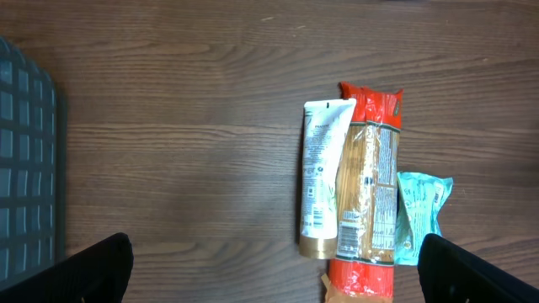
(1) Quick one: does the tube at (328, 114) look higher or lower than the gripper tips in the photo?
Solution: In the photo, the tube at (328, 114) appears higher than the gripper tips.
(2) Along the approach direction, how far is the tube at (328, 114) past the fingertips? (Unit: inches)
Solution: The tube at (328, 114): 11.3 inches.
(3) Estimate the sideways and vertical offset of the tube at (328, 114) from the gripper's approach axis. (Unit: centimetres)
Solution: Shift 7.8 centimetres to the right and 4.5 centimetres down.
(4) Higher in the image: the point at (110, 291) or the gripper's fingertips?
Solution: The gripper's fingertips are higher in the image.
